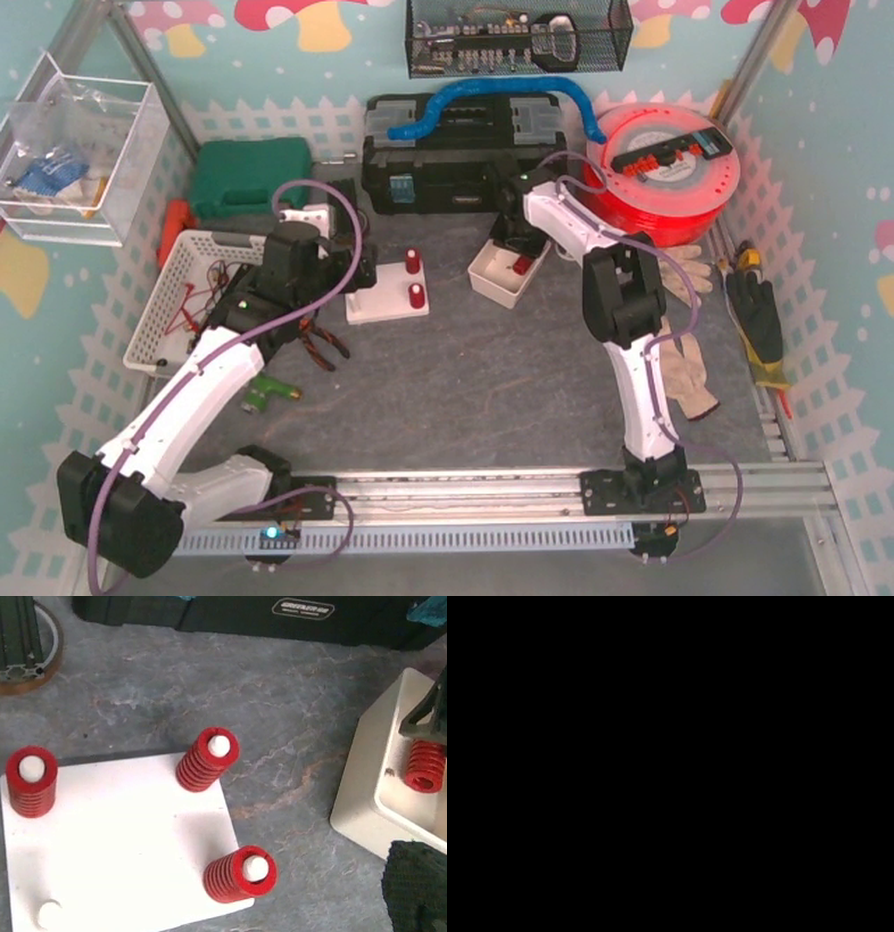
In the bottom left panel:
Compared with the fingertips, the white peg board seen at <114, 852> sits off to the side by 57 mm left.
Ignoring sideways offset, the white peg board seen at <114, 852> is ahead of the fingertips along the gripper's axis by 167 mm.
